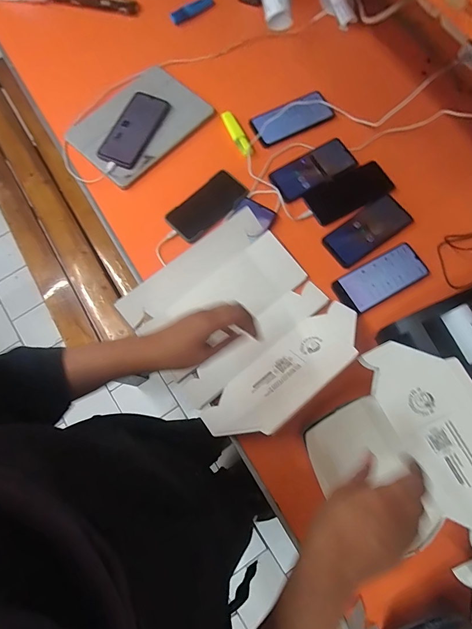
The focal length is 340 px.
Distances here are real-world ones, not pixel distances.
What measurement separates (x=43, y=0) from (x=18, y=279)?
3.451 feet

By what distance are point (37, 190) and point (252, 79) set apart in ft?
2.562

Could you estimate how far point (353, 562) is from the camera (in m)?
0.277

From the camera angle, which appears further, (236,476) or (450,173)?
(236,476)

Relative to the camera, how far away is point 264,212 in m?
0.637

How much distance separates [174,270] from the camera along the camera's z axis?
1.936 ft

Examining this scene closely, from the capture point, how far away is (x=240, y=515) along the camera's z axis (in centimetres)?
110.2

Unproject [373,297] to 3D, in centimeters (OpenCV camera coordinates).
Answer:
(23.9, -2.8, 57.5)

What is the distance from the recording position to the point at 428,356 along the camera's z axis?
45.5cm

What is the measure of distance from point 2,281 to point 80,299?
2.687ft

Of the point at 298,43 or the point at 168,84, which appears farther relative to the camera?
the point at 298,43

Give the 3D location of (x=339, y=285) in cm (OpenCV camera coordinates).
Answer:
(18.4, -4.9, 59.1)

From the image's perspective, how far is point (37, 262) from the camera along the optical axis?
3.453 feet

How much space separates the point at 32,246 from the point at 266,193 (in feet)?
2.599

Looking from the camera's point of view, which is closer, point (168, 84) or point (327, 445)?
point (327, 445)

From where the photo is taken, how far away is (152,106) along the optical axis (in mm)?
721

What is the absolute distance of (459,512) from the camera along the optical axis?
1.338 feet

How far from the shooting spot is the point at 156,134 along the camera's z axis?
0.698m

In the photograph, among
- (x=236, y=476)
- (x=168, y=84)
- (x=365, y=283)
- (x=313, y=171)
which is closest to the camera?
(x=365, y=283)

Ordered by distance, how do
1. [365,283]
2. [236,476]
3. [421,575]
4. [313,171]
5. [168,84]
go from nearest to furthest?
[421,575] < [365,283] < [313,171] < [168,84] < [236,476]

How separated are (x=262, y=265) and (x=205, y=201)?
0.171 metres

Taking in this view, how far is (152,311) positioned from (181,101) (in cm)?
44.9

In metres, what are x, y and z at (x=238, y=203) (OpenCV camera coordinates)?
(0.008, -0.206, 0.648)
